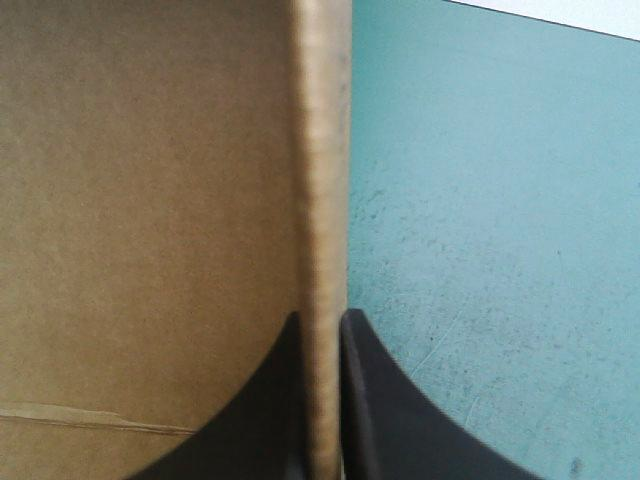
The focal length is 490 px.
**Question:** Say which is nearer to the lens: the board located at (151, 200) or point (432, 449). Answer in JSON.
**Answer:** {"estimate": "point (432, 449)"}

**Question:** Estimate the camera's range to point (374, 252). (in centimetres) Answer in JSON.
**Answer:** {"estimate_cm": 39}

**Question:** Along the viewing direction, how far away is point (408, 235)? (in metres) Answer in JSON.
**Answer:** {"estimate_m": 0.40}

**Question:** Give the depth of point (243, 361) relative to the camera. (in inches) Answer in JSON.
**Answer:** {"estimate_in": 7}

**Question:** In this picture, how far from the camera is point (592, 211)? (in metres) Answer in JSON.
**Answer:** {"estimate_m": 0.39}

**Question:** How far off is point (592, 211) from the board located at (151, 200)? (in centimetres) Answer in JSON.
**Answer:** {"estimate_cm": 35}

